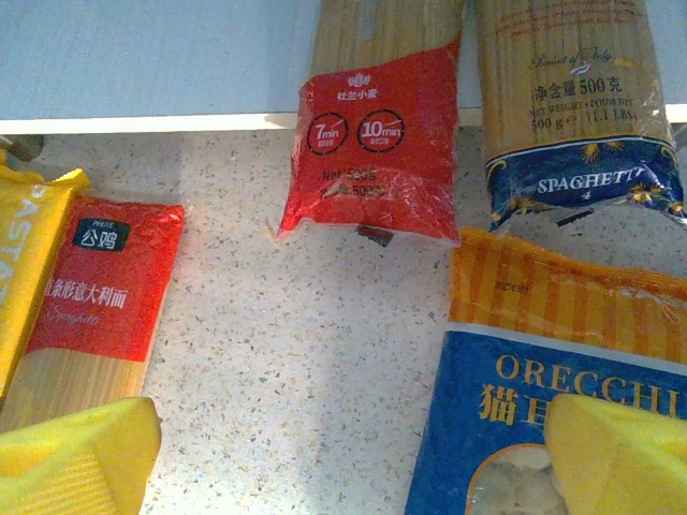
The blue bag at (515,429) lies to the gripper's right.
The fingertips will meet the red pasta box at (375,140) after a gripper-frame move of 11 mm right, 39 mm up and 121 mm forward.
Depth-wise, along the approach, the blue bag at (515,429) lies in front of the fingers by 69 mm.
